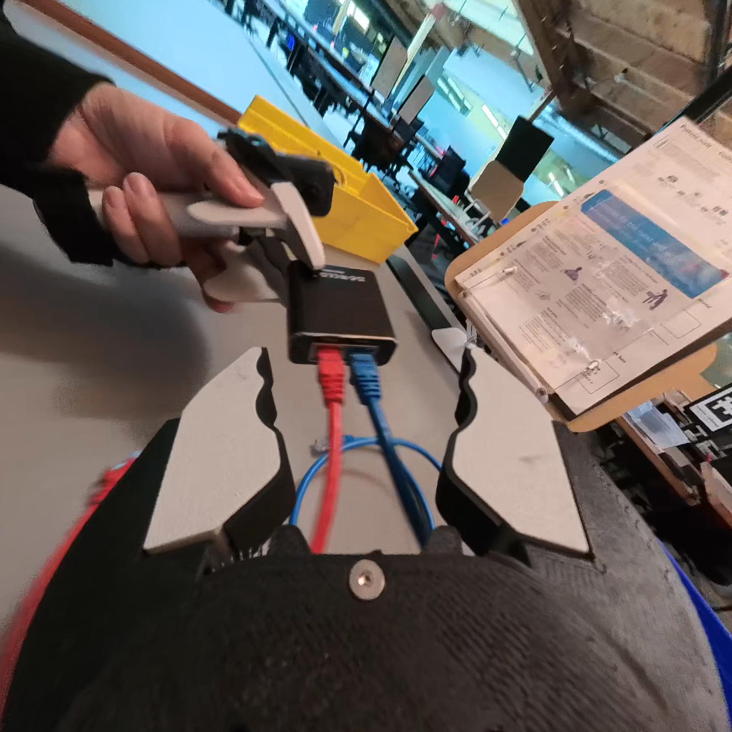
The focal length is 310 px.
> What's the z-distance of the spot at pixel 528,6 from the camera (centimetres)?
476.1 centimetres
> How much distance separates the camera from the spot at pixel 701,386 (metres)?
2.555 metres
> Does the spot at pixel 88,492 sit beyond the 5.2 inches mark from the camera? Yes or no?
yes
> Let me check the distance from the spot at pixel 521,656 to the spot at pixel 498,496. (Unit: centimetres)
2.8 centimetres
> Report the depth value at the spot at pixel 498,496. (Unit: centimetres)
6.7 centimetres
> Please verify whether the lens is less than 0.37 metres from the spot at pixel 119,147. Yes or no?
yes
